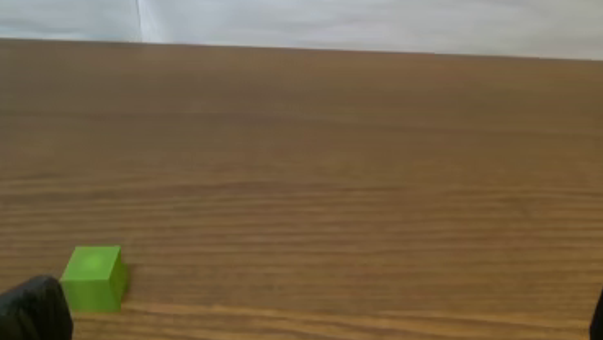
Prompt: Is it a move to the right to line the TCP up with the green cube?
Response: No.

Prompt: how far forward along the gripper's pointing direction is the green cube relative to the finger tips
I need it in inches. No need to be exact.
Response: 6

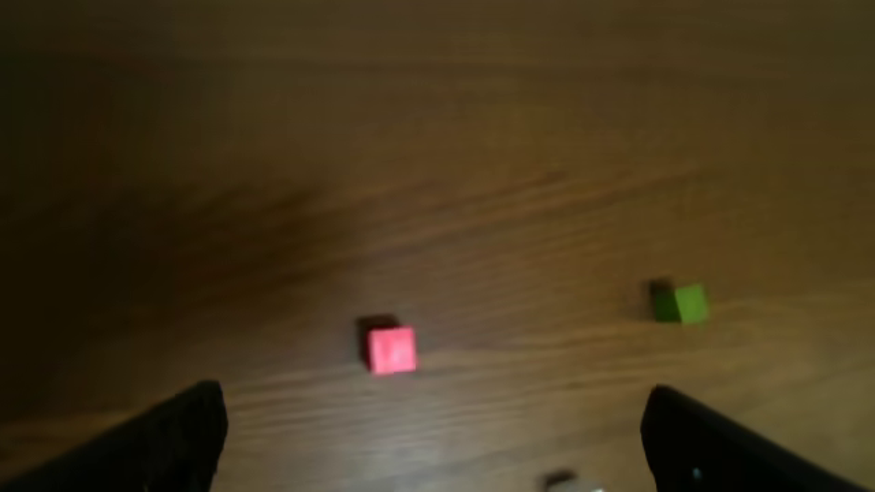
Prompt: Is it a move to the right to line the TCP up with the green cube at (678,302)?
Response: Yes.

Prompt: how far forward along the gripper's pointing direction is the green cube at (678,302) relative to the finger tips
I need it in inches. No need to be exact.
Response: 9

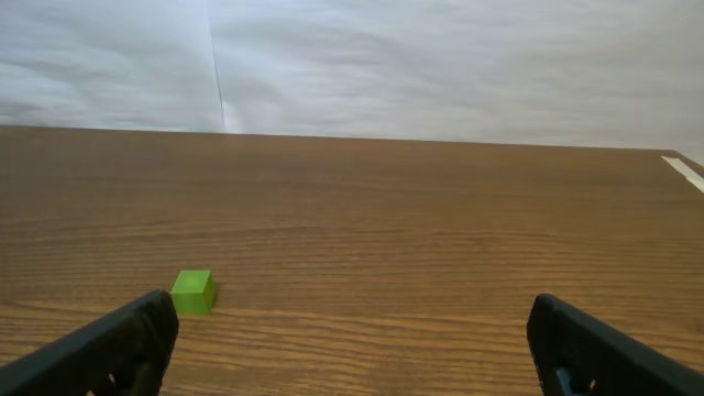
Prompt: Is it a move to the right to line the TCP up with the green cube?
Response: No.

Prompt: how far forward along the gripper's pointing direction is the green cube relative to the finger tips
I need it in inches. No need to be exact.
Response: 6

